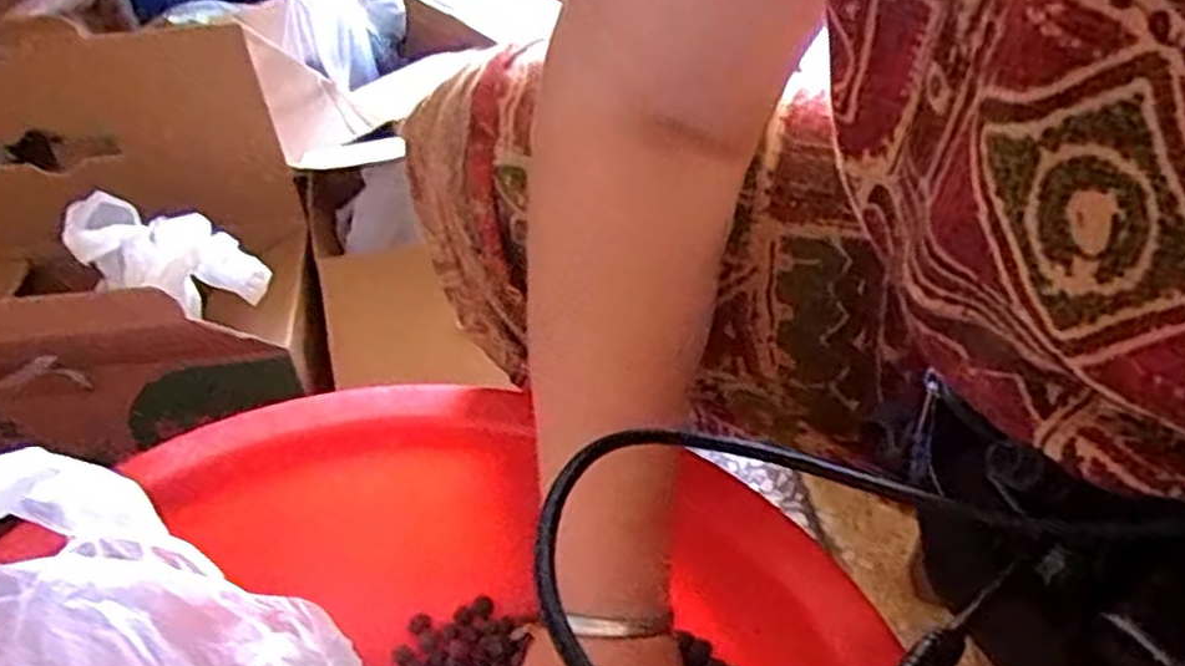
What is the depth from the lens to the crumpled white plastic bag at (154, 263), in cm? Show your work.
Opposite edges: (62, 222), (269, 288)
Actual size parallel to the image plane ≈ 16.7 cm
Size in the image = √((269 - 62)² + (288 - 222)²) = 217 px
Focal length ≈ 900 px
Distance = focal length · actual size / size in the image = 900 · 16.7 / 217 = 69.3 cm
